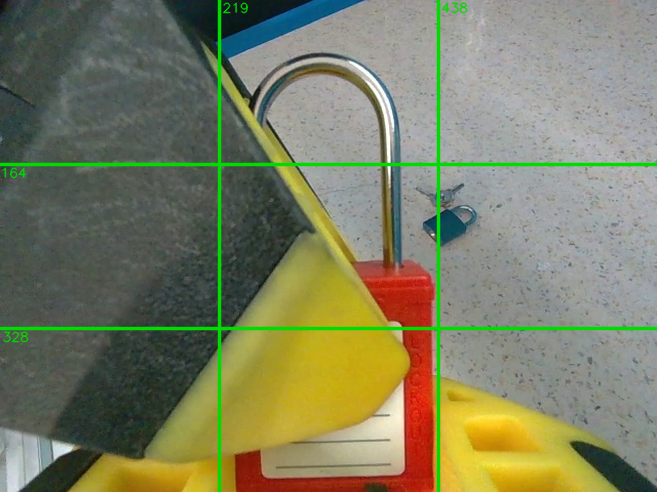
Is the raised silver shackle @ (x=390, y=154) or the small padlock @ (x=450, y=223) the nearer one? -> the raised silver shackle
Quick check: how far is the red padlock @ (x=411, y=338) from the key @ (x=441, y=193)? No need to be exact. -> approx. 30 centimetres
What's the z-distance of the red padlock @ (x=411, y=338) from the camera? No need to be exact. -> approx. 7 centimetres
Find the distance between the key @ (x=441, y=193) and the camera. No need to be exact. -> approx. 35 centimetres
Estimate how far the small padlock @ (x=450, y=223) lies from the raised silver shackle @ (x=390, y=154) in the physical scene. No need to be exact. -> approx. 26 centimetres
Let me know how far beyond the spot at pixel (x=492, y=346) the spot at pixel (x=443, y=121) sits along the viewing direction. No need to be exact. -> approx. 13 centimetres
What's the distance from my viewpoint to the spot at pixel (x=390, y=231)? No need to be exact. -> approx. 8 centimetres
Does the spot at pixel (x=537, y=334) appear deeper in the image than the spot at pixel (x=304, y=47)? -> no
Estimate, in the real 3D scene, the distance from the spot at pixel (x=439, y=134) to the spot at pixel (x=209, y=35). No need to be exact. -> approx. 39 centimetres
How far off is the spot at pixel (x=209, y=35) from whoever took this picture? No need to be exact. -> approx. 58 centimetres
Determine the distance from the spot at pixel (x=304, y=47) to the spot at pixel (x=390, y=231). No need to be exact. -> approx. 52 centimetres
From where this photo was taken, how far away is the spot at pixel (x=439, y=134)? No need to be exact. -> approx. 39 centimetres
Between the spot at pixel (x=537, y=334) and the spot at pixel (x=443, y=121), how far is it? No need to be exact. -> approx. 23 centimetres
